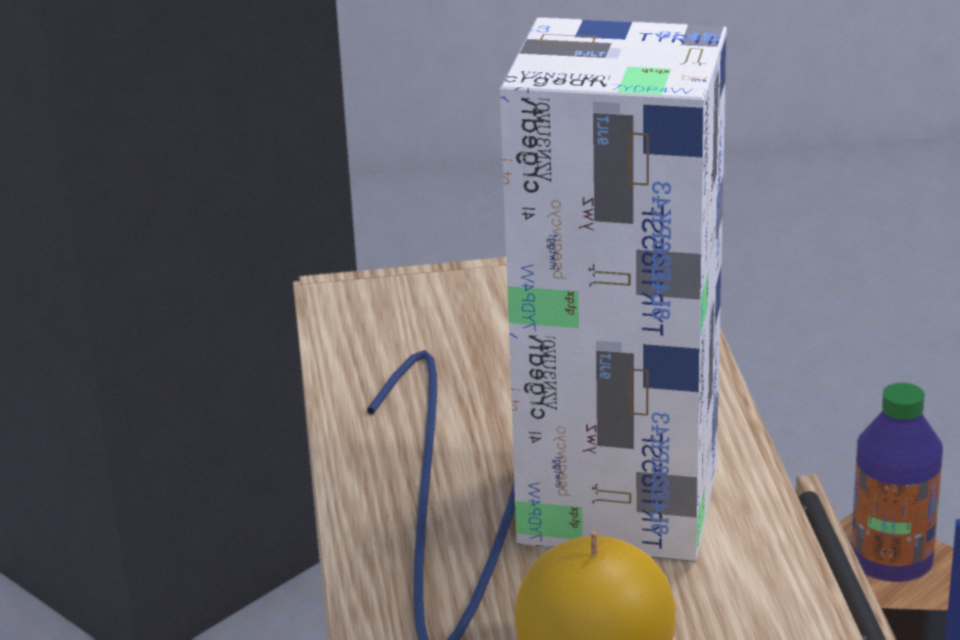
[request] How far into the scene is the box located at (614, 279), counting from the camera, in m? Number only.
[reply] 0.82
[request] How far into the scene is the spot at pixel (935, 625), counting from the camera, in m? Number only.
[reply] 1.50
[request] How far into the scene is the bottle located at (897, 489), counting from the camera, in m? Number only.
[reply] 1.52
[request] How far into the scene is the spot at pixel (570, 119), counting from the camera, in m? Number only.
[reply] 0.79
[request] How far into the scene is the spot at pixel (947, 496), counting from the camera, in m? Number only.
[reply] 3.21
